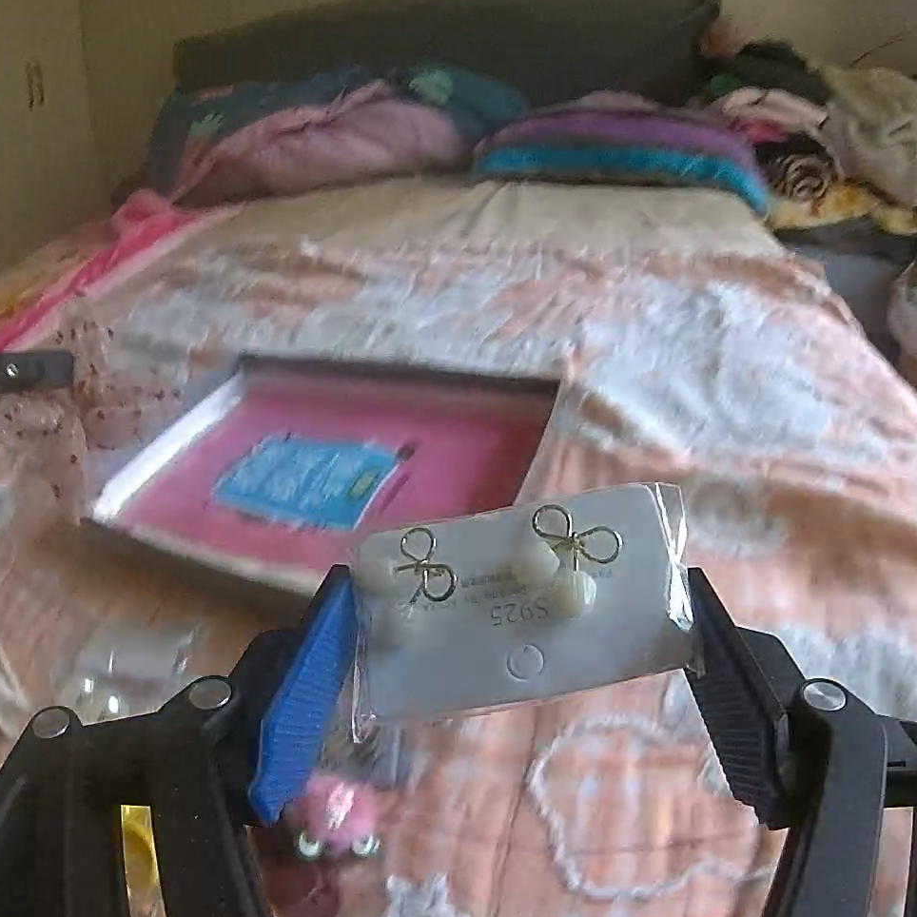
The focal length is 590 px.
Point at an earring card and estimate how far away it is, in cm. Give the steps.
Position in the image: (521, 607)
Endpoints: (497, 510), (534, 701)
Apparent span = √((534 − 497)² + (701 − 510)²) = 195 px
Actual span ≈ 3.9 cm
Depth = focal length × actual span ÷ apparent span = 590 × 3.9 ÷ 195 = 11.8 cm
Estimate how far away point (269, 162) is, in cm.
123.5
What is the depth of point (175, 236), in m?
1.04
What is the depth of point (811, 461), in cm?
37.2
